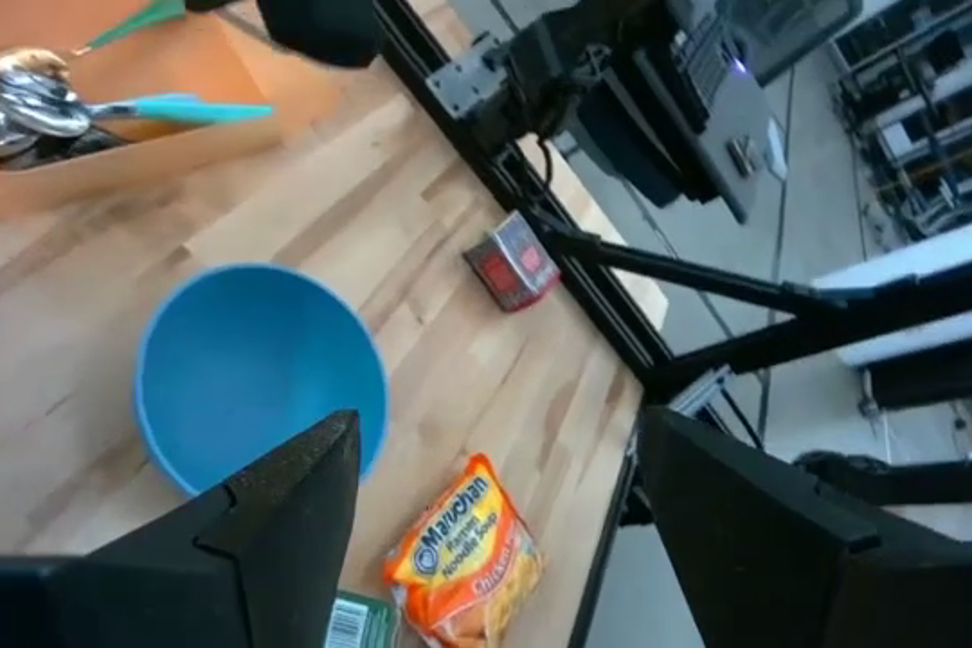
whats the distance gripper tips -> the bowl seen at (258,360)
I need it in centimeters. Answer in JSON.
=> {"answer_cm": 30.9}
